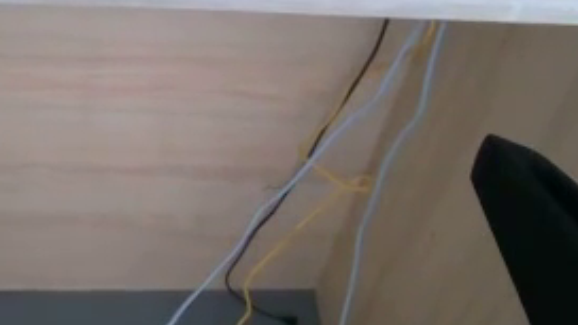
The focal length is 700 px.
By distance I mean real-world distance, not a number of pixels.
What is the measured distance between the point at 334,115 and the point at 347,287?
31.6 centimetres

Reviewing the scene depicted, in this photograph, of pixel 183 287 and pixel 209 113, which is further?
pixel 183 287

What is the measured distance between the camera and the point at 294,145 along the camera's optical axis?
3.463 feet

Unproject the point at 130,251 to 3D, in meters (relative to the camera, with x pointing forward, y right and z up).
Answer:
(1.176, -0.274, -0.155)

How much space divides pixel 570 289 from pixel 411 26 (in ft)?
2.74

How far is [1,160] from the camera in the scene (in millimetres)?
976

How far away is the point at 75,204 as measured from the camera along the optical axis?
1.07 m

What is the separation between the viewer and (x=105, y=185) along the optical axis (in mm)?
1050

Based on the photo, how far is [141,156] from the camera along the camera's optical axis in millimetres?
1019

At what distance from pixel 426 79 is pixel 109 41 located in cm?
40.0

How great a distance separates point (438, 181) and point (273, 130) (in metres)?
0.25

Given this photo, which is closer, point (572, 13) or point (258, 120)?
point (572, 13)

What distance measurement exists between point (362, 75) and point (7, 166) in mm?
525

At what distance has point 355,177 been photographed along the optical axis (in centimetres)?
111.8

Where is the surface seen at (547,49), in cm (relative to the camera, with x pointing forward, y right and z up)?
(71.4, 23.7, 10.5)

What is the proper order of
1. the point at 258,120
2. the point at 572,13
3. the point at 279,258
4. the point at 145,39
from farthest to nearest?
the point at 279,258 > the point at 258,120 > the point at 145,39 > the point at 572,13

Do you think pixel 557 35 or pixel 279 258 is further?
pixel 279 258

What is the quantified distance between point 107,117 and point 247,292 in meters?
0.49

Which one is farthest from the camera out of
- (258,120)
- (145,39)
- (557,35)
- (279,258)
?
(279,258)

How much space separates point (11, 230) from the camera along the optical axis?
1.09 meters

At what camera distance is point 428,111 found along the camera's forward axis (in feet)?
3.04

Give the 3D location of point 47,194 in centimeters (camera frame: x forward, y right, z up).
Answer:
(104.0, -37.5, -5.0)

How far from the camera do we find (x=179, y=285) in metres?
1.26
